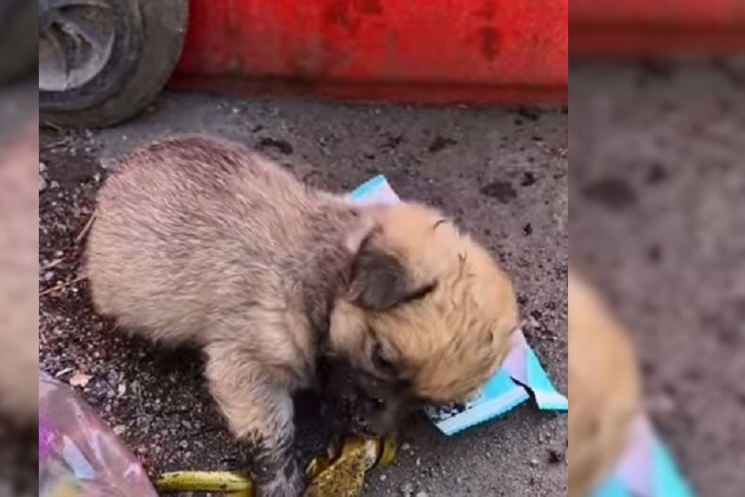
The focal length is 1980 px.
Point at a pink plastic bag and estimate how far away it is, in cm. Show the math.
Position in the image: (82, 450)
Edges: (39, 372), (122, 496)
Size in pixels = √((122 − 39)² + (496 − 372)²) = 149 px
Actual size ≈ 9.1 cm
Distance from the camera = focal length × actual size / size in pixels = 1980 × 9.1 / 149 = 120.9 cm
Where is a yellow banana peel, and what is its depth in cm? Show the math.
Position in the image: (318, 471)
Edges: (156, 489), (394, 457)
Size in pixels = √((394 − 156)² + (489 − 457)²) = 240 px
Actual size ≈ 16.6 cm
Distance from the camera = focal length × actual size / size in pixels = 1980 × 16.6 / 240 = 136.9 cm
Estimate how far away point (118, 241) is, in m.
1.399
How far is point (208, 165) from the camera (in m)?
1.399
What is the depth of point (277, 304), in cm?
134.4
